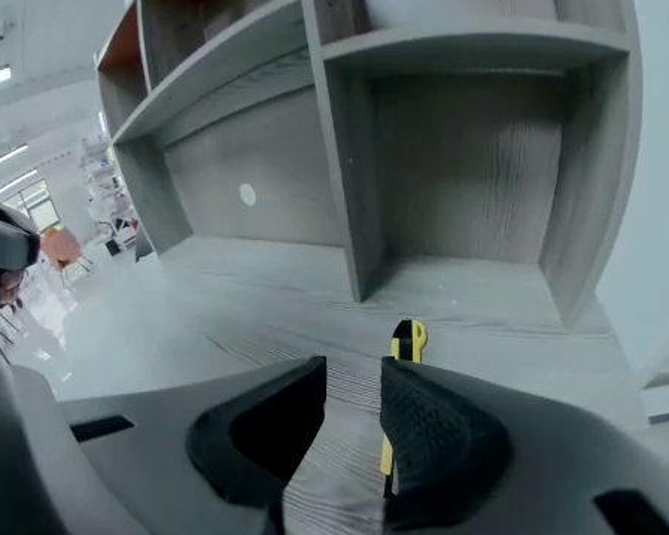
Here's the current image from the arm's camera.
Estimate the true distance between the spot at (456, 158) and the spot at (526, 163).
approximately 9.2 cm
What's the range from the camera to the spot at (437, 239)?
approximately 31.8 cm
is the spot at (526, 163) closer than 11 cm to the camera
no
